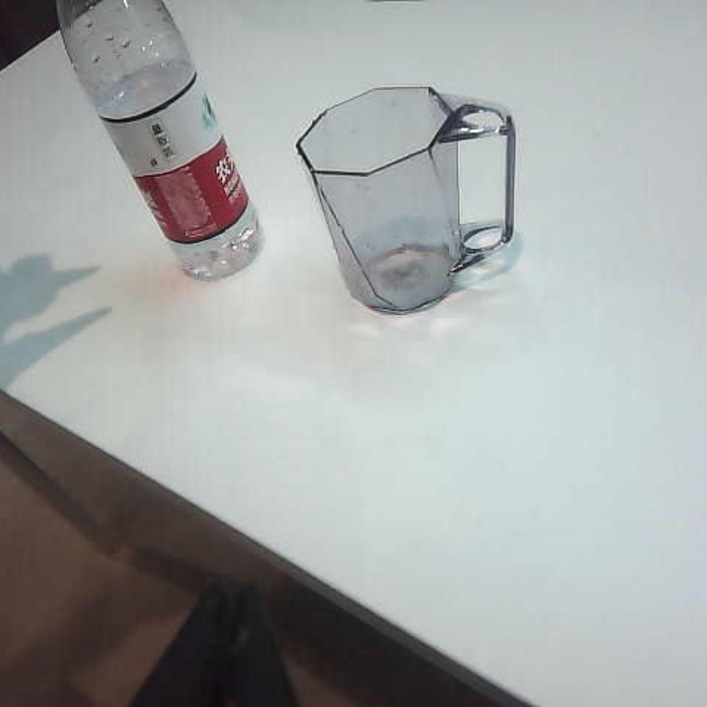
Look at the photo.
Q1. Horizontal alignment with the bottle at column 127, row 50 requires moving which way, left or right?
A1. left

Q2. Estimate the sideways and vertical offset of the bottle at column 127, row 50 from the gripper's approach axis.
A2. left: 8.7 cm, up: 3.1 cm

